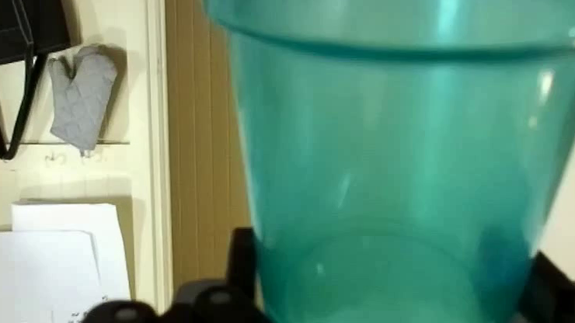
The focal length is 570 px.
Prompt: So how far away from us is point [569, 314] in this picture (feet)?
Response: 0.4 ft

Prompt: Distance of point [70, 101] from the lens (feet)?
Response: 6.5 ft

Prompt: Is the separation between point [155, 85] and the camera under 2.9 ft? True or false?
Response: false

Prompt: Depth of point [65, 70] from the viewer (feet)?
Response: 6.6 ft

